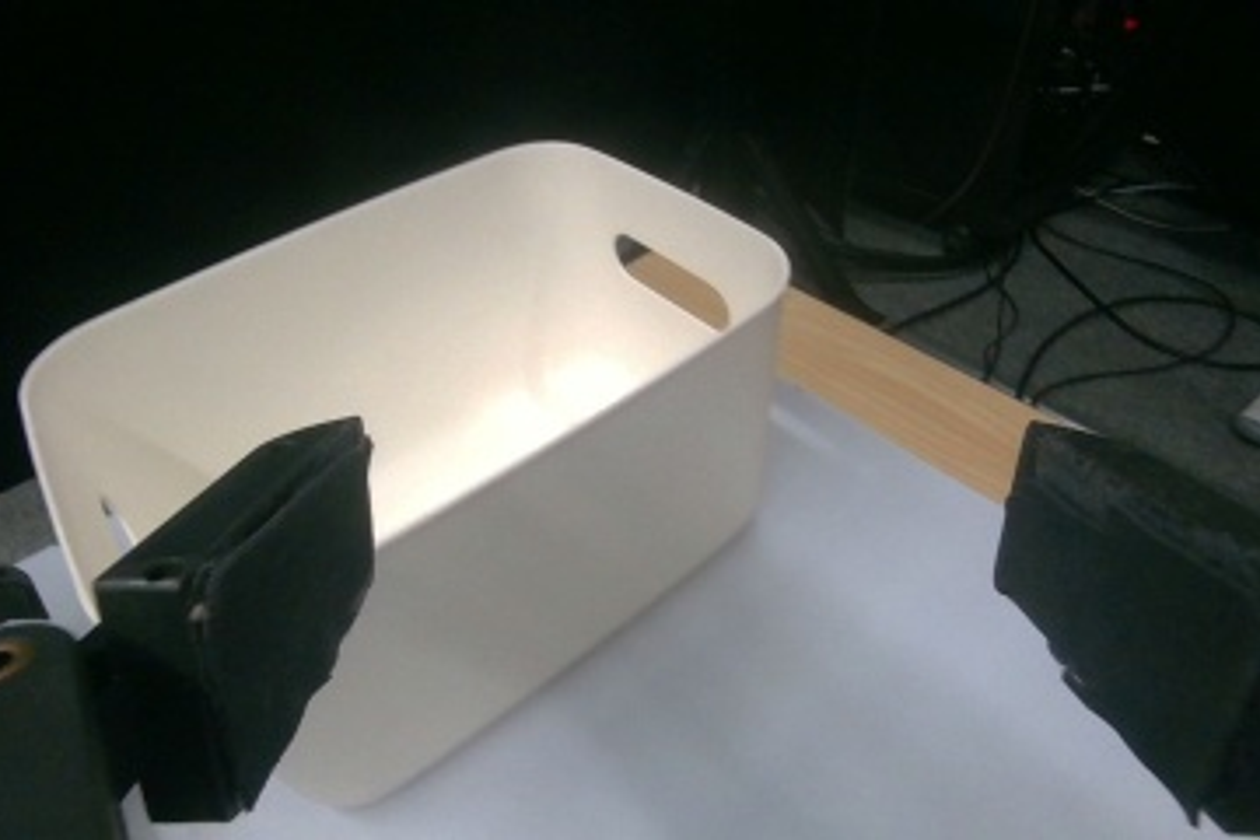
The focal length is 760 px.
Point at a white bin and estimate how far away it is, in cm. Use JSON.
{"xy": [446, 316], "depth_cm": 40.1}
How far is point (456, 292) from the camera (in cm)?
39.8
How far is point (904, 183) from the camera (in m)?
1.501
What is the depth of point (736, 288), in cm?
32.2
